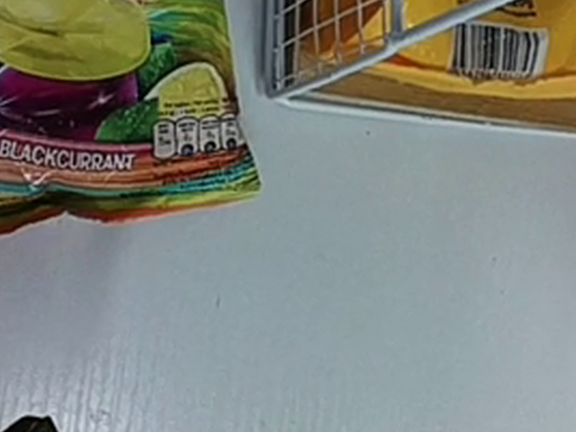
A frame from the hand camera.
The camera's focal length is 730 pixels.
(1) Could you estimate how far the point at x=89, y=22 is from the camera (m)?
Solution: Around 0.211 meters.
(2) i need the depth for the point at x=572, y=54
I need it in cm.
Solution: The camera is 26.4 centimeters from the point at x=572, y=54.
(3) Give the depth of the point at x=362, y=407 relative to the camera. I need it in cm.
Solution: 28.6 centimeters, roughly.
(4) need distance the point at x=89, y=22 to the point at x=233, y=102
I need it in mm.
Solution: I get 58 millimeters.
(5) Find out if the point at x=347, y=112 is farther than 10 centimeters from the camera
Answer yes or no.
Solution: Yes.
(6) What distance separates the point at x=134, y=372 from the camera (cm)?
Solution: I'd estimate 24.6 centimeters.
